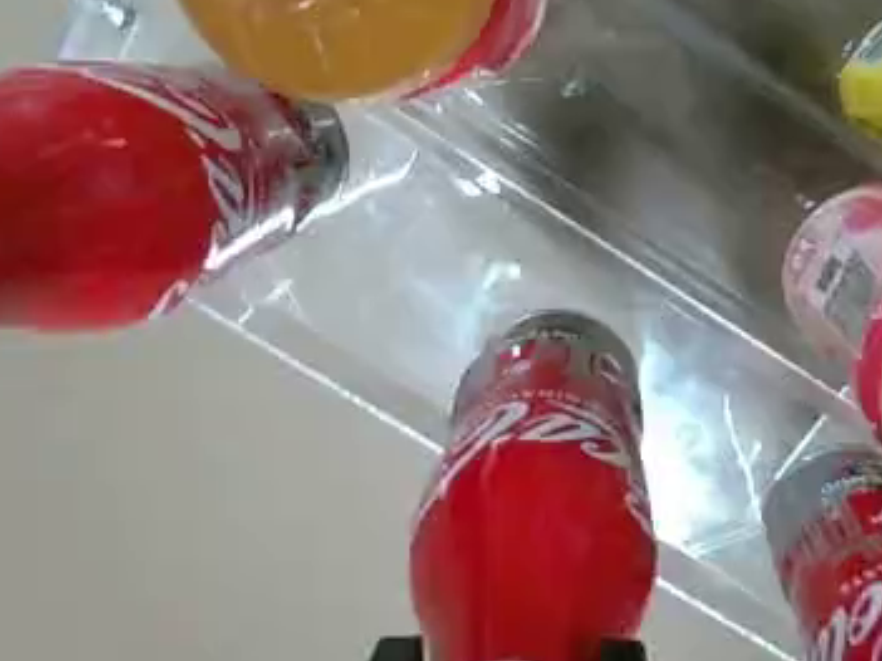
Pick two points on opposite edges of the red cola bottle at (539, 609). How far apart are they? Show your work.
Actual size ~ 4.2 cm
Opposite edges: (416, 605), (642, 613)
Apparent size = sqrt((642 - 416)**2 + (613 - 605)**2) = 226 px
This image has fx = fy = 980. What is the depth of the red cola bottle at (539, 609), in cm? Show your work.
Distance = focal length * actual size / apparent size = 980 * 4.2 / 226 = 18.2 cm
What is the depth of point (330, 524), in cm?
49.7
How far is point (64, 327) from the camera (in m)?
0.172
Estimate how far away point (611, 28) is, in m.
0.420
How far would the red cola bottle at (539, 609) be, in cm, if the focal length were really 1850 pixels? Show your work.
Distance = focal length * actual size / apparent size = 1850 * 4.2 / 226 = 34.4 cm
